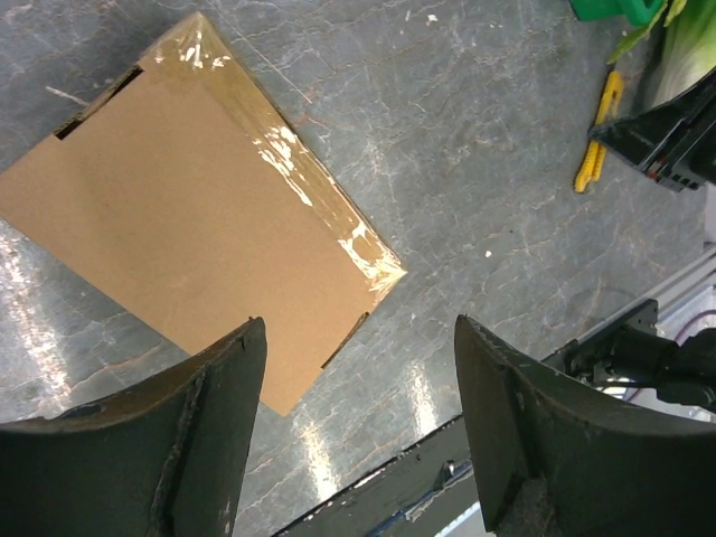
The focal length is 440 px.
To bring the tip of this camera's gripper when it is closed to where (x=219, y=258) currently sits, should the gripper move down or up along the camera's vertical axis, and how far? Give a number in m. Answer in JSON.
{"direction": "up", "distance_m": 0.025}

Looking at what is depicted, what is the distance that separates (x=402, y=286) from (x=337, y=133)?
0.133 meters

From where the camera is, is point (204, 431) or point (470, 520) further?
point (470, 520)

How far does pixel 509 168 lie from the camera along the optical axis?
404mm

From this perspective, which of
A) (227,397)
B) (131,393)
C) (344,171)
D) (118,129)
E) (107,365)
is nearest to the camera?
(131,393)

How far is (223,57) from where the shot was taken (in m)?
0.223

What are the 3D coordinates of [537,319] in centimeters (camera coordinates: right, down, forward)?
(18.6, 5.4, 47.2)

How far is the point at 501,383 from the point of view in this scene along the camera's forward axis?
0.316 feet

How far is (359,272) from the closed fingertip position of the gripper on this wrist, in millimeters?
145

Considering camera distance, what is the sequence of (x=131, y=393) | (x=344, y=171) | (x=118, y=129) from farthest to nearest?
(x=344, y=171)
(x=118, y=129)
(x=131, y=393)

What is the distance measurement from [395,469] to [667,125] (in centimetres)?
39.4

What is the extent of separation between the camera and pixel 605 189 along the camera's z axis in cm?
49.6

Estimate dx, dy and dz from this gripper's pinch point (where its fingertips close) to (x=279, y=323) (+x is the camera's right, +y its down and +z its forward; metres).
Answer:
(-0.051, 0.014, 0.122)

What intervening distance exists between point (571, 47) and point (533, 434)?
44.9 centimetres

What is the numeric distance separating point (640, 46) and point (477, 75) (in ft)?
0.840

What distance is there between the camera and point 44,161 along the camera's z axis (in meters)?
0.194

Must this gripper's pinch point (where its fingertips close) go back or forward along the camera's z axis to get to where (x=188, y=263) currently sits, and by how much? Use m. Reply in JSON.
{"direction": "forward", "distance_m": 0.087}

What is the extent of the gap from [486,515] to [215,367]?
0.254 feet

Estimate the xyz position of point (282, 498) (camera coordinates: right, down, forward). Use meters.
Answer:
(-0.064, 0.178, 0.338)

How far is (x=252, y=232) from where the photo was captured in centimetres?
25.0

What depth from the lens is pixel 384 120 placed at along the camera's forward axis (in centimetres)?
32.2

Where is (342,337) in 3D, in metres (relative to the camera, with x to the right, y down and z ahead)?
(-0.015, 0.046, 0.297)

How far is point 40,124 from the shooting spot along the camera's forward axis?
21.6cm

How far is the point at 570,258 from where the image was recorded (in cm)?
48.3

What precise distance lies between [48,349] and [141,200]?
0.100 meters

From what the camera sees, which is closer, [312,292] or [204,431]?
[204,431]

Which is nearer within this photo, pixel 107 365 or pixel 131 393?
pixel 131 393
